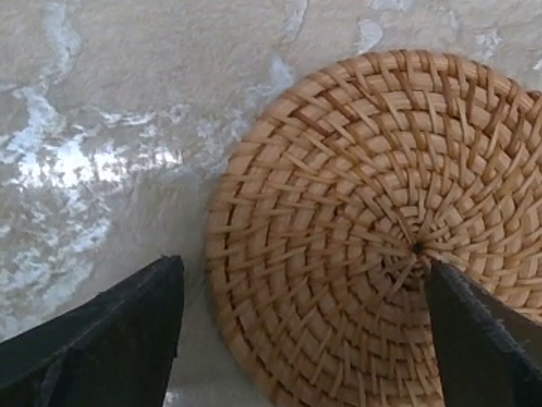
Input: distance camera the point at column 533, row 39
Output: Approximately 149 millimeters
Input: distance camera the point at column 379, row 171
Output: Approximately 149 millimeters
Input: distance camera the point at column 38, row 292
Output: Approximately 157 millimeters
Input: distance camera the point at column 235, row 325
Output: Approximately 154 millimeters
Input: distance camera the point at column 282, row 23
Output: Approximately 149 millimeters
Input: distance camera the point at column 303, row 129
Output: Approximately 148 millimeters
